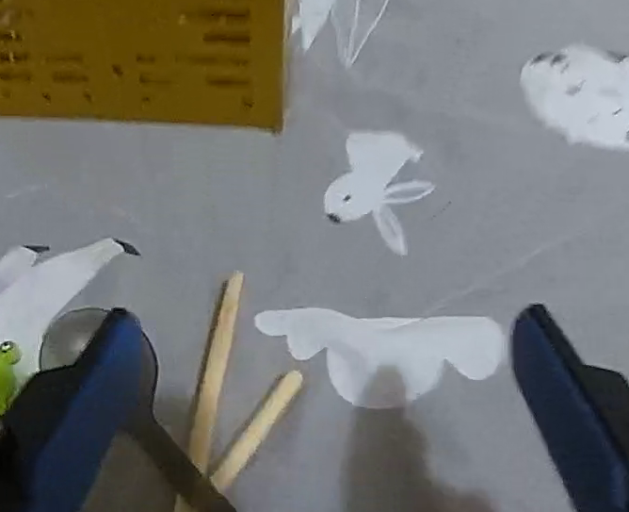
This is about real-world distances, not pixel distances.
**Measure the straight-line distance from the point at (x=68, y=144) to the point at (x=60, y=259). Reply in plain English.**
I'd say 6.7 cm.

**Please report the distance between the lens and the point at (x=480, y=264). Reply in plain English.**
Roughly 20.7 cm from the viewpoint.

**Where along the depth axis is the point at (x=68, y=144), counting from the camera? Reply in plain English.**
23.9 cm.

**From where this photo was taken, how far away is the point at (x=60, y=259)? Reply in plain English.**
19.9 cm.

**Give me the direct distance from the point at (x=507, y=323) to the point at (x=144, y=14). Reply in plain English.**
Looks like 18.1 cm.

